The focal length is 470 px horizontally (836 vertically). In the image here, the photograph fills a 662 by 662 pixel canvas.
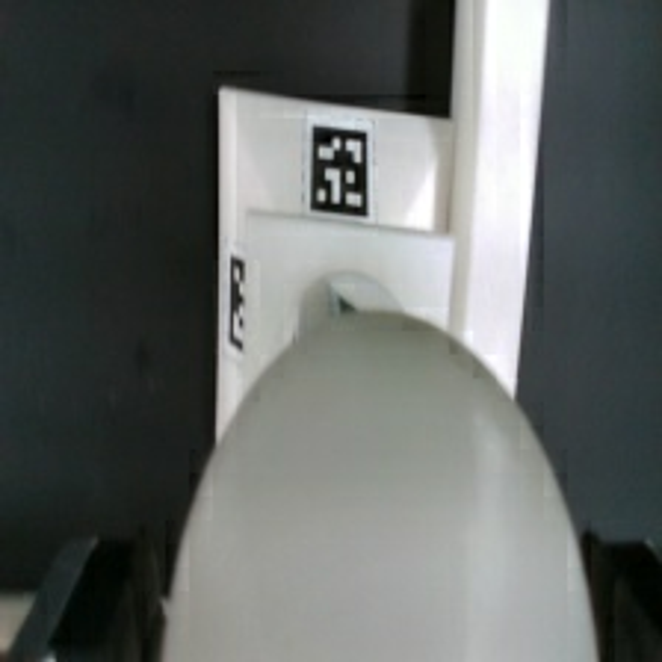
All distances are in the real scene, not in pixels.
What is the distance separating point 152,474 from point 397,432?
15.4cm

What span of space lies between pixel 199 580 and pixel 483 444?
4.2 cm

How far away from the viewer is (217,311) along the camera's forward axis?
0.18 metres

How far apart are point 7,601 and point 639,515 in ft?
0.91

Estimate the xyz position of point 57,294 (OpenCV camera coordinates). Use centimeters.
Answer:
(-10.7, -0.7, 18.0)

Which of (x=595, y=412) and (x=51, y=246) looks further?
(x=595, y=412)

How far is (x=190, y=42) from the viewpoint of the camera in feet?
0.56

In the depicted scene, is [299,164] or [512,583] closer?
[512,583]

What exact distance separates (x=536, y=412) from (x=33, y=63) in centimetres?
21.1

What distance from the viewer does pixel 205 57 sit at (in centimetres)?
17.0

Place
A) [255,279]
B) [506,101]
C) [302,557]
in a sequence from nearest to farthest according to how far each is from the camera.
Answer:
[302,557]
[255,279]
[506,101]

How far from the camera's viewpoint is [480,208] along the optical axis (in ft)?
0.51

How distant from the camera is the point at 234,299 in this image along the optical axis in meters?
0.17

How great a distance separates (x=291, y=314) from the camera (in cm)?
12.2

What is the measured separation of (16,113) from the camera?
0.553ft

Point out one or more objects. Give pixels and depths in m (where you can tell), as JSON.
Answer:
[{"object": "tagged base block", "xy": [332, 208]}, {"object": "bulb", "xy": [370, 474], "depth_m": 0.067}]

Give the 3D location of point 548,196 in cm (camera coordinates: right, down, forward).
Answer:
(8.5, -2.9, 18.8)

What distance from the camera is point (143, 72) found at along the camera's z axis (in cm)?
16.9
